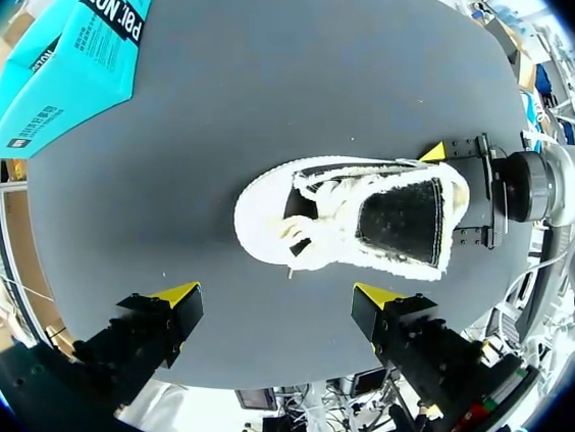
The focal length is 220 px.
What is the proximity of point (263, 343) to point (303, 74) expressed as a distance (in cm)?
33.8

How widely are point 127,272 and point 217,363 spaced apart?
0.608 ft

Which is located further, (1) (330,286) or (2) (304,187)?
(1) (330,286)

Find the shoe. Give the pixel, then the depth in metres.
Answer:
(358,220), 0.144 metres

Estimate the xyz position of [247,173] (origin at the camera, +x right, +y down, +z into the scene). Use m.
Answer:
(-0.042, -0.044, 0.218)

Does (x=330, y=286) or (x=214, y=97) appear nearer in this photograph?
(x=214, y=97)

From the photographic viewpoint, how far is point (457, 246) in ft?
0.821

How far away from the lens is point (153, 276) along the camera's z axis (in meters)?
0.230

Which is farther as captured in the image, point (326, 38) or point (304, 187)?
point (326, 38)

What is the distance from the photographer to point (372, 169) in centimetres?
16.6

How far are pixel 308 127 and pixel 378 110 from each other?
0.090 meters

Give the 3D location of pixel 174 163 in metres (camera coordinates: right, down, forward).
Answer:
(-0.124, -0.057, 0.211)

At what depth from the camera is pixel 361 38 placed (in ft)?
0.649

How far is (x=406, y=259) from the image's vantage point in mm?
135

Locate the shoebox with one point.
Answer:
(72, 62)

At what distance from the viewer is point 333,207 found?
0.497 ft

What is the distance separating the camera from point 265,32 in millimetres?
192

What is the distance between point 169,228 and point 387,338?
0.770 ft

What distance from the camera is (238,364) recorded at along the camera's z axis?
258 millimetres
